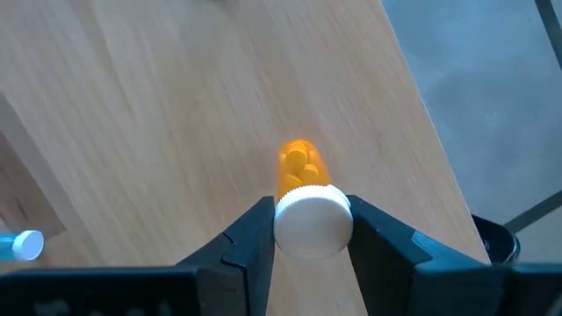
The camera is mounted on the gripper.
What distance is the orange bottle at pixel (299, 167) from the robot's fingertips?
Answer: 1.8 cm.
